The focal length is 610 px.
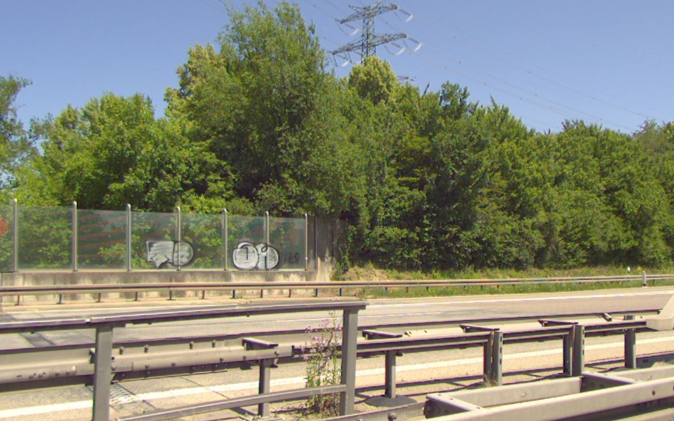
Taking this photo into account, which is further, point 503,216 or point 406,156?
point 503,216

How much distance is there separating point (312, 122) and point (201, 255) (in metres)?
8.94

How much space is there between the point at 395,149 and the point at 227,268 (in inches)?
695

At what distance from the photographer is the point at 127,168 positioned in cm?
2662

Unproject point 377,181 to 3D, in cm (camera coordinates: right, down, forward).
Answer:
(235, -160, 3534)

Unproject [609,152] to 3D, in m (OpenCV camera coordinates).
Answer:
(22.79, -4.62, 52.31)

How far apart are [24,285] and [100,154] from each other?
8.39 m

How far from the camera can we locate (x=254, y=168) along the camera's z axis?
29.1m

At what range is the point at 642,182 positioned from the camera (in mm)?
52846

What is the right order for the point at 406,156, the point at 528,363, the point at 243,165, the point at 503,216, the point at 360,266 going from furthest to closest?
1. the point at 503,216
2. the point at 406,156
3. the point at 360,266
4. the point at 243,165
5. the point at 528,363

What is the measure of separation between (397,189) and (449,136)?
13.5 feet

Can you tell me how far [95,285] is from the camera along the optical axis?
21.2 meters

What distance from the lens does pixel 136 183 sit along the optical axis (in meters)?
25.9

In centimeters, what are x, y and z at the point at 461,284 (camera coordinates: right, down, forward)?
(640, 367, 3156)

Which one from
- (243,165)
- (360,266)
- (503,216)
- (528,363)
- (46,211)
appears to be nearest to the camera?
(528,363)

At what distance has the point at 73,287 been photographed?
68.3 ft

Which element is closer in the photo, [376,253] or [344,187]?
[344,187]

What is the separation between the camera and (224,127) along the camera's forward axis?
28679mm

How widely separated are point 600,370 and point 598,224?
146ft

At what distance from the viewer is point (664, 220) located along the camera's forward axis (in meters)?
56.9

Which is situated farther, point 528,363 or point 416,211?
point 416,211

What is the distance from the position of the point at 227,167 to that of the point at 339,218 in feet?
24.3

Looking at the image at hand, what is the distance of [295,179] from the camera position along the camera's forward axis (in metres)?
29.4
